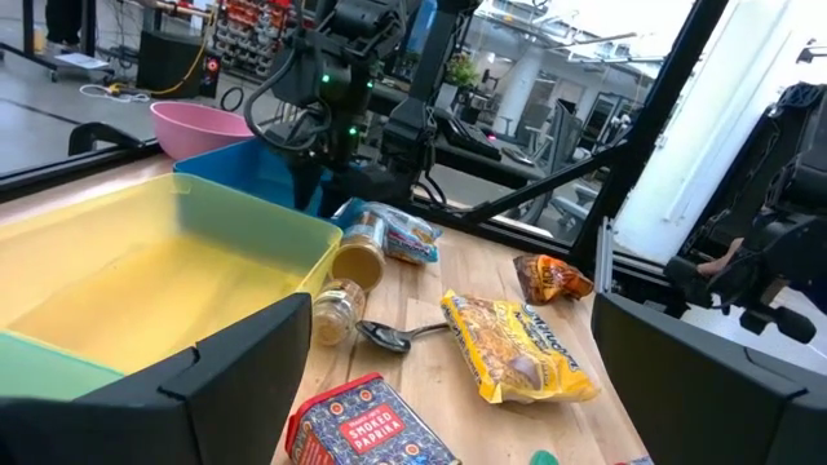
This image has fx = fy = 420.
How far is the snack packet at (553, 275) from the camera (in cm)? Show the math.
True span ≈ 9.5 cm
Opposite edges: (519, 282), (579, 271)
Span in the image = √((579 − 519)² + (282 − 271)²) = 61 px
Distance = focal length × true span ÷ span in the image = 420 × 9.5 ÷ 61 = 65.4 cm
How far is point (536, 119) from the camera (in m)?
4.235
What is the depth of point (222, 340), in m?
0.076
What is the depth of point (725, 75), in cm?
372.4
